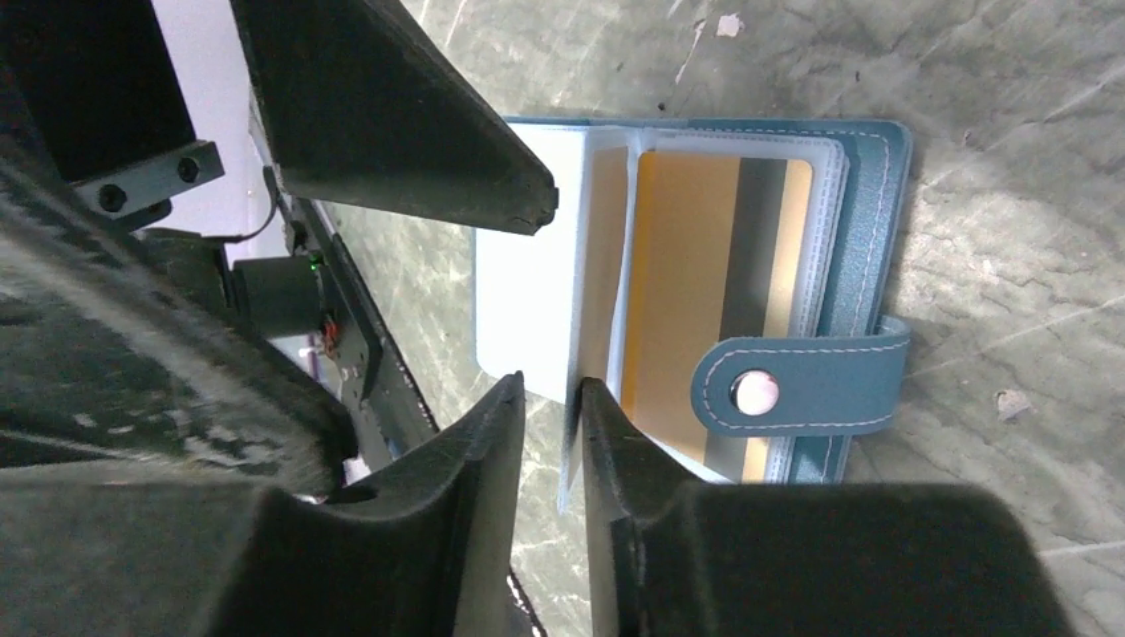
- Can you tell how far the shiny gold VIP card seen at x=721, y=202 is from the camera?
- 147 mm
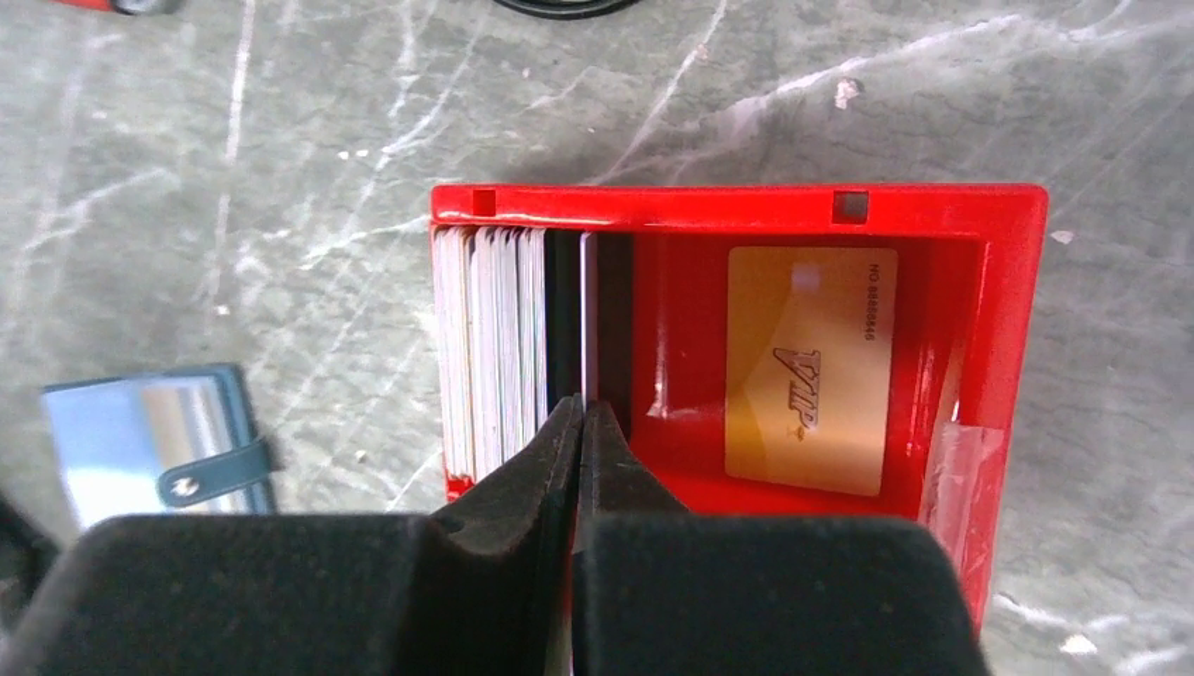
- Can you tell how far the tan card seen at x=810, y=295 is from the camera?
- 190 mm
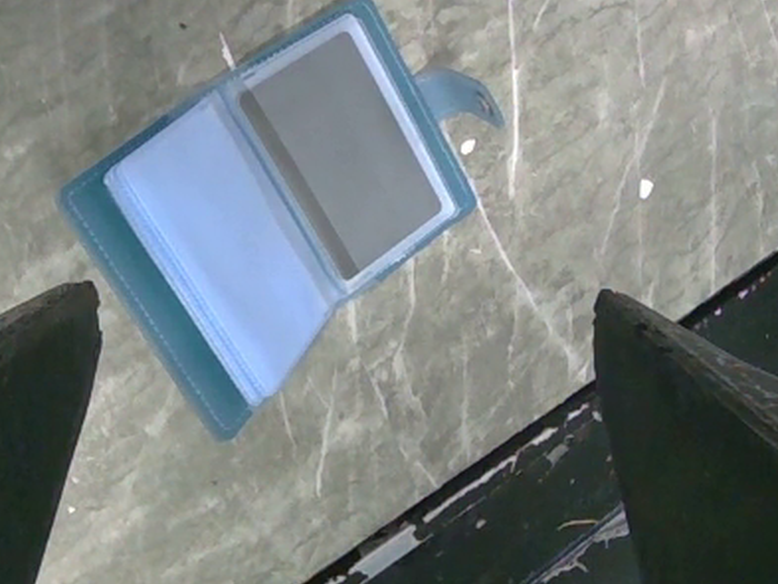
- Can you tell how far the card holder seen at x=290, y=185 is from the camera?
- 327 mm
